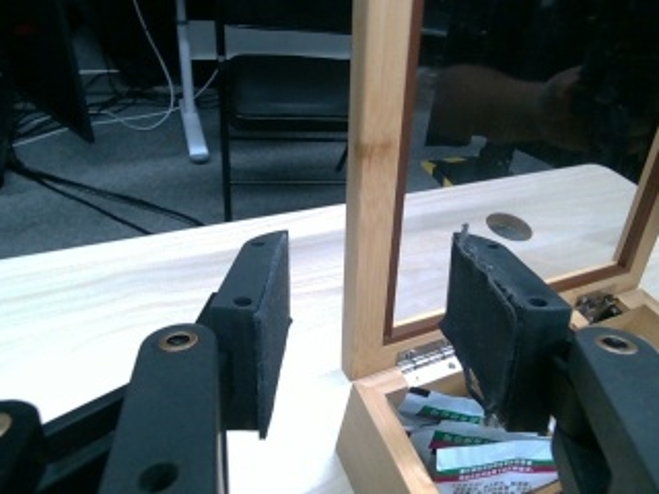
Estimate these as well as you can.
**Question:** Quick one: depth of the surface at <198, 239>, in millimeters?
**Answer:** About 412 mm

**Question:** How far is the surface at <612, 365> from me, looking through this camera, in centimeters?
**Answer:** About 6.3 cm

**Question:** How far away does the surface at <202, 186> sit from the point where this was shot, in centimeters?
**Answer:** About 157.3 cm

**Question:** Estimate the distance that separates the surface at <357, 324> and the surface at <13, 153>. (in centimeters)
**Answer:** About 178.8 cm

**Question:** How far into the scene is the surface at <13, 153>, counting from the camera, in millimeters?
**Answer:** About 1563 mm

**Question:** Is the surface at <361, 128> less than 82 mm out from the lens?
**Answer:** No

